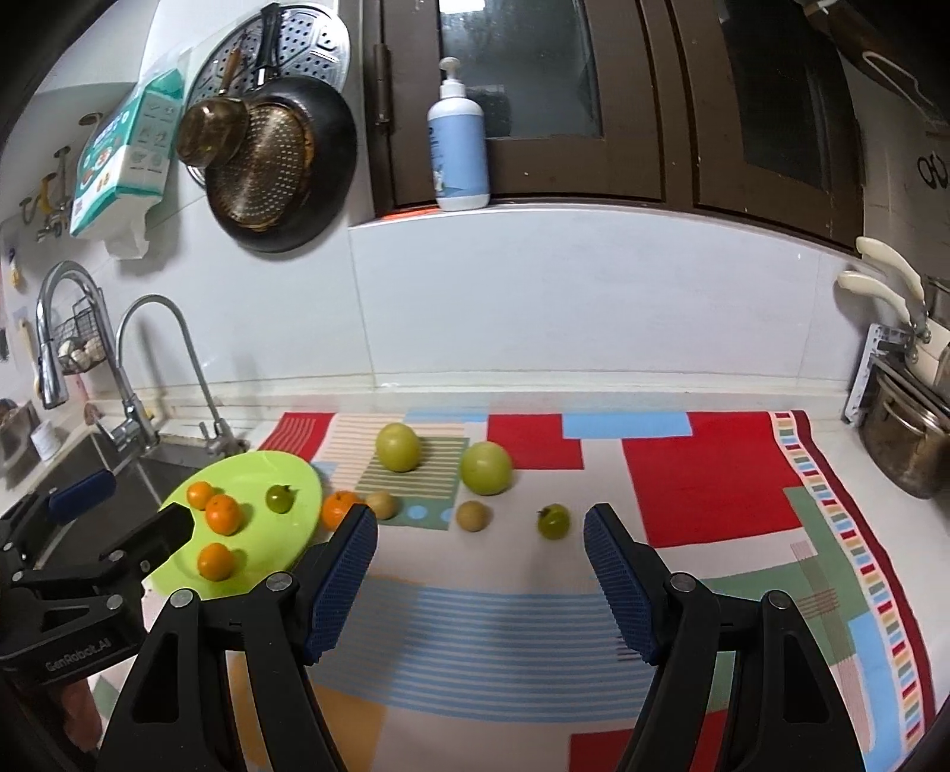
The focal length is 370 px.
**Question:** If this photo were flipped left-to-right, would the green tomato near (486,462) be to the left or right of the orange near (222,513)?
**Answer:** left

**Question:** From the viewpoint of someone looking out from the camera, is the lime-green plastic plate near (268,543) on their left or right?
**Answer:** left

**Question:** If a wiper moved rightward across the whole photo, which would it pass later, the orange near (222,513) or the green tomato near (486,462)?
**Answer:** the green tomato

